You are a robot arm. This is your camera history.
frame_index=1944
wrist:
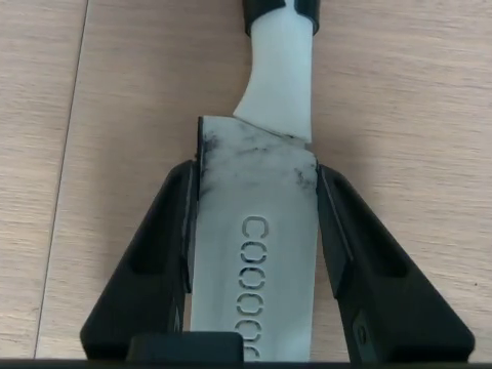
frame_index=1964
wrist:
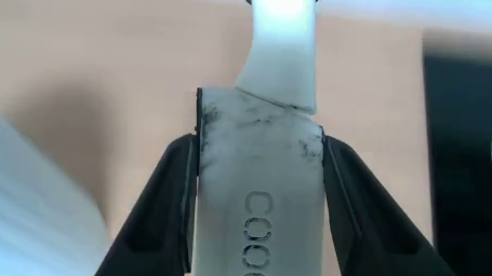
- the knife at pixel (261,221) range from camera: 4.7 inches
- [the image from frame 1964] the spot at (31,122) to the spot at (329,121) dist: 17.0 inches
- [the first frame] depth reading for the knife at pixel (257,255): 4.8 inches
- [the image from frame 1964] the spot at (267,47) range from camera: 5.1 inches
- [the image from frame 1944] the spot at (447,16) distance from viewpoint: 7.0 inches
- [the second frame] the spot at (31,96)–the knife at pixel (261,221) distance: 21.6 inches
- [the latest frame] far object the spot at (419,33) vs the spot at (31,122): the spot at (419,33)
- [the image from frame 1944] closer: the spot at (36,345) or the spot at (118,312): the spot at (118,312)
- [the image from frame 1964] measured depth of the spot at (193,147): 4.8 inches
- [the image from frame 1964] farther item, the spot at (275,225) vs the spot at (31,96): the spot at (31,96)
